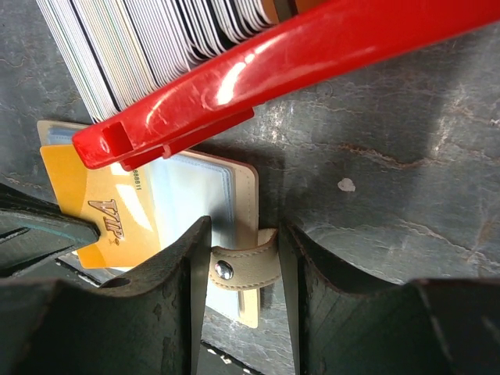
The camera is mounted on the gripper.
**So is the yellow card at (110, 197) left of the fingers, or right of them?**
Left, no doubt.

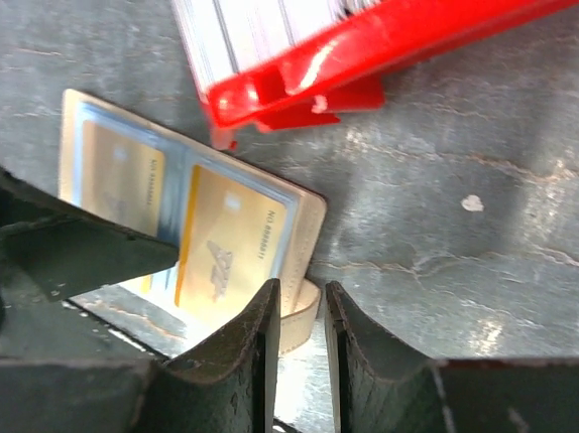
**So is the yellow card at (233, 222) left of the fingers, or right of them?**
Left, no doubt.

